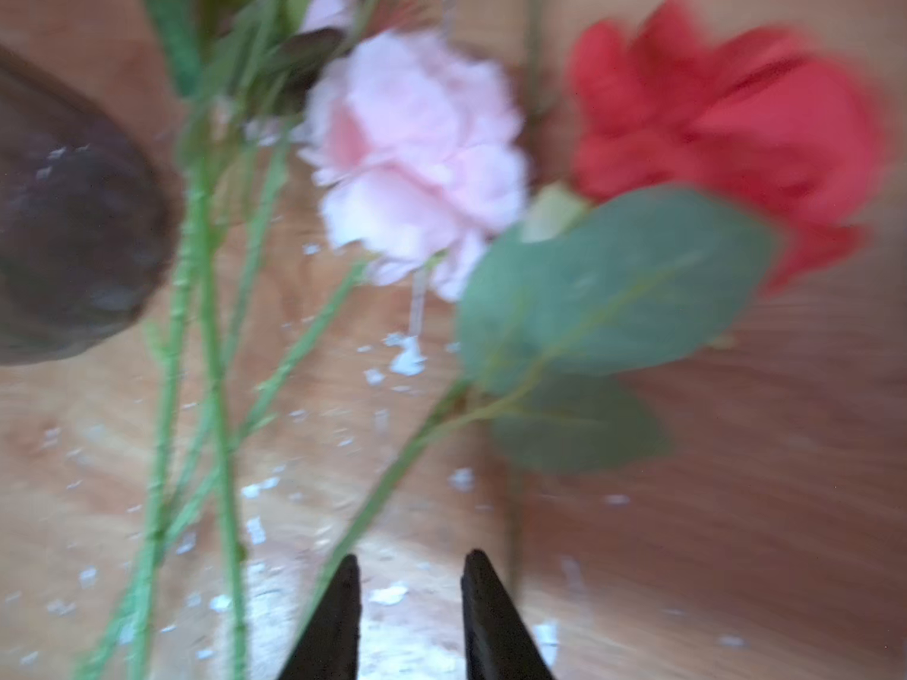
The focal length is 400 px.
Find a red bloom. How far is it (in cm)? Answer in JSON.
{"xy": [750, 117], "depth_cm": 8.9}
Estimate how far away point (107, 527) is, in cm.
16.1
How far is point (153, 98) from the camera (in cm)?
18.5
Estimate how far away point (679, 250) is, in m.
0.09
